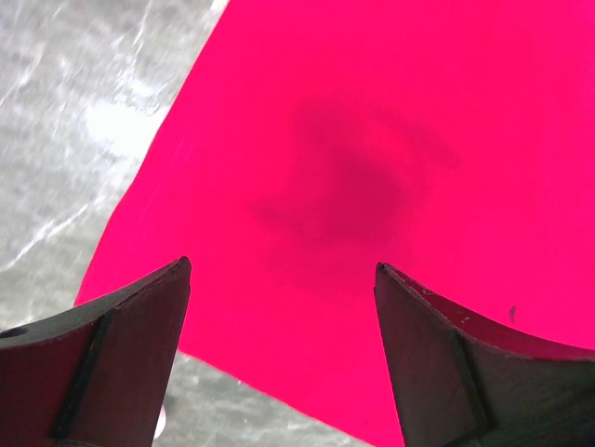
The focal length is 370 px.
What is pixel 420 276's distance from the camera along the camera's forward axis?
26.2 centimetres

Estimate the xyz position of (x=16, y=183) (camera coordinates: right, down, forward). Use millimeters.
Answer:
(-171, -26, 220)

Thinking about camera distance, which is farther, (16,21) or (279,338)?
(279,338)

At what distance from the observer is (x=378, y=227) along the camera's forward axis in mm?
246

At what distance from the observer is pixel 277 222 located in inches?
9.42

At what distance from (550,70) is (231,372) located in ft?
0.976

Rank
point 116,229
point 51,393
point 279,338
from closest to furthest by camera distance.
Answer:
point 51,393 < point 116,229 < point 279,338

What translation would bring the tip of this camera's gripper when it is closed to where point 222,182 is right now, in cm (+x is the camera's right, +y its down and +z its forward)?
(-4.0, -4.4, 7.8)

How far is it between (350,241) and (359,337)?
0.271 feet

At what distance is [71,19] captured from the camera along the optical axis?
0.620ft

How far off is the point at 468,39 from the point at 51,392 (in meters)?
0.241

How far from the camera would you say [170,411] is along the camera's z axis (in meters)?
0.299

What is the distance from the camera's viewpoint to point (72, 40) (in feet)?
0.632

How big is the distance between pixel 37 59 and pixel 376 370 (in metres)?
0.309

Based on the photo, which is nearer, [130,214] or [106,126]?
[106,126]

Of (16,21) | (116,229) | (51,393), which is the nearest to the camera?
(51,393)

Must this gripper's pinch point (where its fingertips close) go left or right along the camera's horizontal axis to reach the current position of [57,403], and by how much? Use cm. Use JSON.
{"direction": "left", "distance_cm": 4.0}

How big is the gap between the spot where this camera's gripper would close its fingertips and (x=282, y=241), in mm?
96

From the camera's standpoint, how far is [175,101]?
0.208 meters

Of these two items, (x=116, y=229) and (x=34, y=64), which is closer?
(x=34, y=64)

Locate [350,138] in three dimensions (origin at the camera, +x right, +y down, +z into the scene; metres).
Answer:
(0.033, -0.053, 0.222)

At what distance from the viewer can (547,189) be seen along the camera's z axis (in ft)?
0.796

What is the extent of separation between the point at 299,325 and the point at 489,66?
0.689ft

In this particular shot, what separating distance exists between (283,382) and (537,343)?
0.250m

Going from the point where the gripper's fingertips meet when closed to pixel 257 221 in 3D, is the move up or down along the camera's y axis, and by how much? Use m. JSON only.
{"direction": "up", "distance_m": 0.021}

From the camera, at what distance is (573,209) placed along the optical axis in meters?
0.250

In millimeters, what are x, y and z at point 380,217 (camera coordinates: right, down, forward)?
(56, -6, 243)
